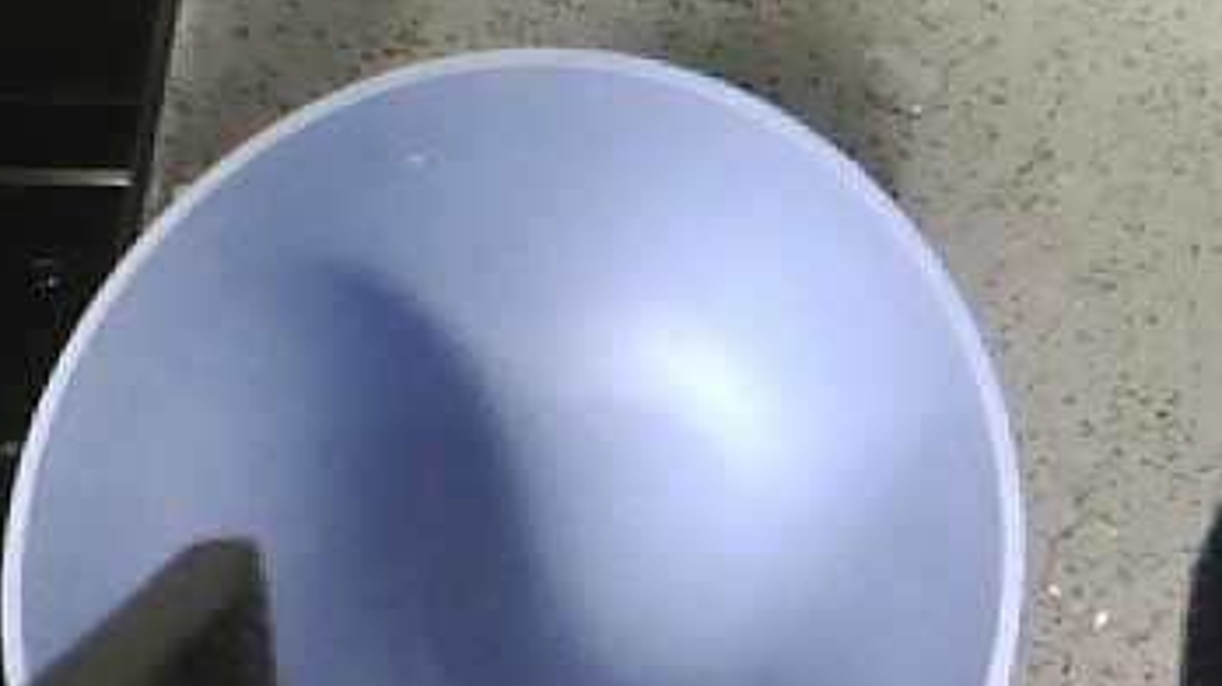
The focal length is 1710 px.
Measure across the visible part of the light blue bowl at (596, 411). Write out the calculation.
Physical size ≈ 14.8 cm
Opposite edges: (8, 554), (1020, 554)
Apparent size = 1020 - 8 = 1012 px
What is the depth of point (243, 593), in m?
0.105
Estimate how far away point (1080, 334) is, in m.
0.320
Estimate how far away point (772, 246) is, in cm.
27.9
